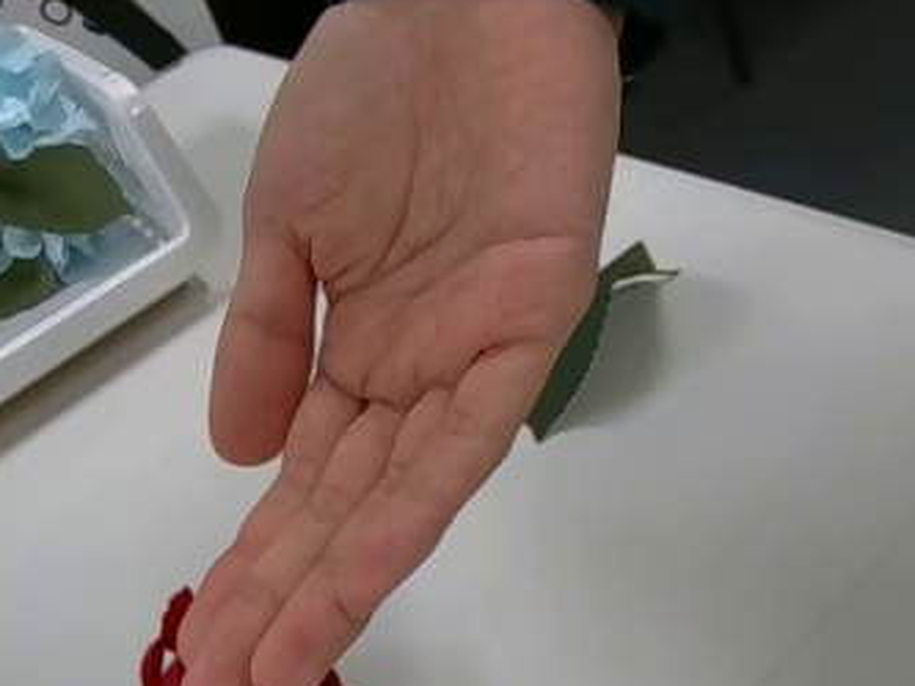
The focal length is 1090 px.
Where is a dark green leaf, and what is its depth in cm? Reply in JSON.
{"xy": [67, 188], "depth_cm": 64.2}
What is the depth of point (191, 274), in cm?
63.0
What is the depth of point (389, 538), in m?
0.213
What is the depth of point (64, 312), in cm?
59.6
